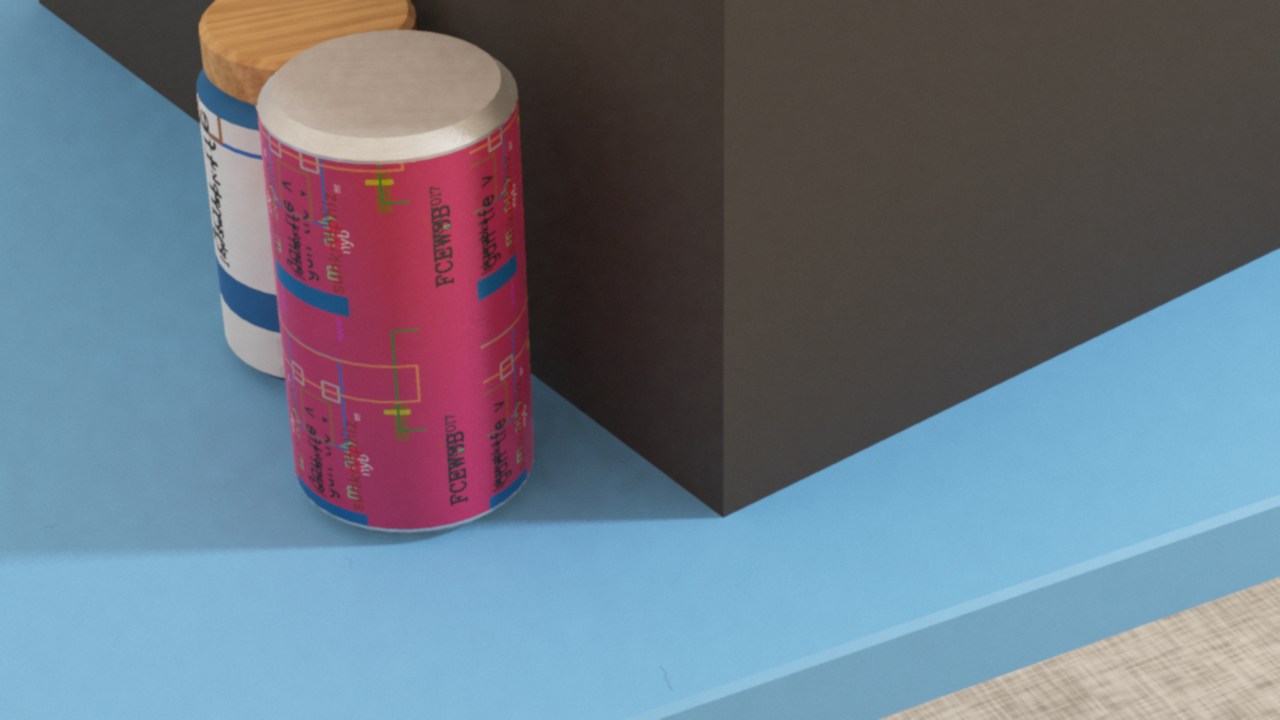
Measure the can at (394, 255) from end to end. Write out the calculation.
True size ≈ 13.4 cm
Endpoints: (384, 30), (407, 534)
Size in pixels = √((407 - 384)² + (534 - 30)²) = 505 px
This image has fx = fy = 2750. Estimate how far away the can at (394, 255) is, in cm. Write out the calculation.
Depth = focal length × true size / size in pixels = 2750 × 13.4 / 505 = 73.0 cm
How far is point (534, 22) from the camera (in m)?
0.733
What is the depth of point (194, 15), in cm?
90.5
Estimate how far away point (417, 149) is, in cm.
67.3
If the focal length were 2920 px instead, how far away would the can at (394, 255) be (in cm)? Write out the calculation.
Depth = focal length × true size / size in pixels = 2920 × 13.4 / 505 = 77.5 cm
